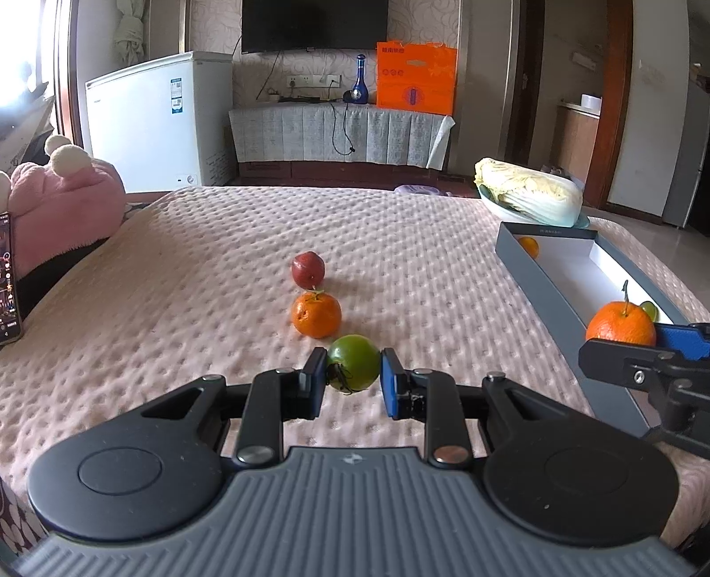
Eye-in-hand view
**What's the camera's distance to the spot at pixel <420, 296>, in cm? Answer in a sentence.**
Seen from the camera, the spot at pixel <420, 296> lies at a depth of 31.6 centimetres.

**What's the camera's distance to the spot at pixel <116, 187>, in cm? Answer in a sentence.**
Seen from the camera, the spot at pixel <116, 187> lies at a depth of 37.7 centimetres.

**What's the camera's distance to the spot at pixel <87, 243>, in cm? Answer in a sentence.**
Seen from the camera, the spot at pixel <87, 243> lies at a depth of 32.8 centimetres.

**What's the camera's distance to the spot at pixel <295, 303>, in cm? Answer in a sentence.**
Seen from the camera, the spot at pixel <295, 303> lies at a depth of 26.2 centimetres.

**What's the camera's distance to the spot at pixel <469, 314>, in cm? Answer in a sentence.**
Seen from the camera, the spot at pixel <469, 314> lies at a depth of 29.5 centimetres.

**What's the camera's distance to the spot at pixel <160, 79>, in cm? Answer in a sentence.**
Seen from the camera, the spot at pixel <160, 79> lies at a depth of 128.0 centimetres.

